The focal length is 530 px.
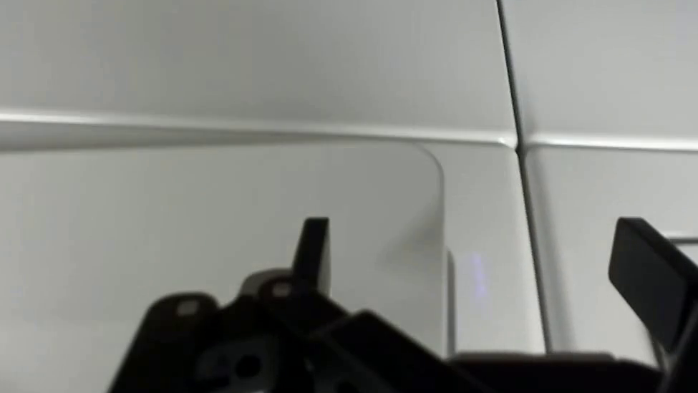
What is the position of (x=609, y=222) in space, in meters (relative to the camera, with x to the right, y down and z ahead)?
(0.149, 0.015, 0.295)

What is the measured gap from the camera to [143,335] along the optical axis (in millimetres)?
102

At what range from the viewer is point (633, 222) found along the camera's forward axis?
151 mm

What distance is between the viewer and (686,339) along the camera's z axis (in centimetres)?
9.2

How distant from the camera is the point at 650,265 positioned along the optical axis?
13.8 cm

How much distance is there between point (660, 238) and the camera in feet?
0.46

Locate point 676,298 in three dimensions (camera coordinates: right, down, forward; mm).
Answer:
(80, 25, 126)

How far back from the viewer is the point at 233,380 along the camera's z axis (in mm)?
117

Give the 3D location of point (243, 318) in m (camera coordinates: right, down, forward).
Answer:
(-0.023, 0.026, 0.116)

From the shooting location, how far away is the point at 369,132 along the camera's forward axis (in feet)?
1.11

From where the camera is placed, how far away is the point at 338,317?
104mm

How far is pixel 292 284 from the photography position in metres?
0.12
